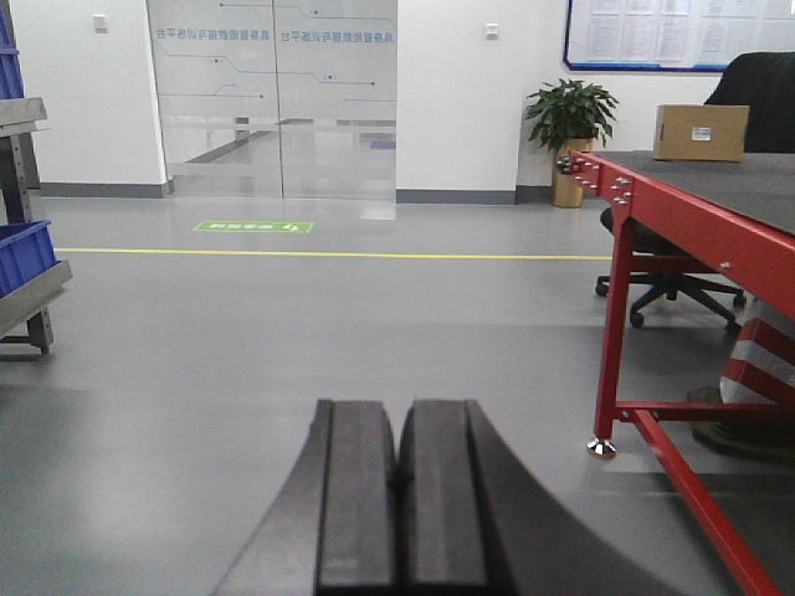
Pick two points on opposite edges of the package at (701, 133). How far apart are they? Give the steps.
Physical size ≈ 24.0 cm
Endpoints: (656, 132), (744, 134)
Size in pixels = √((744 - 656)² + (134 - 132)²) = 88 px
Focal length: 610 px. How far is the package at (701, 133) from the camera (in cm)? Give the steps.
Distance from the camera = focal length · physical size / size in pixels = 610 · 24.0 / 88 = 166.4 cm
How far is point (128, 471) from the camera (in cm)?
159.4
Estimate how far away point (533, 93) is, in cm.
472.3
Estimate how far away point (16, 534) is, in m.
1.370
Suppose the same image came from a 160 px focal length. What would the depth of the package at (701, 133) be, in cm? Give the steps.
Distance from the camera = focal length · physical size / size in pixels = 160 · 24.0 / 88 = 43.6 cm
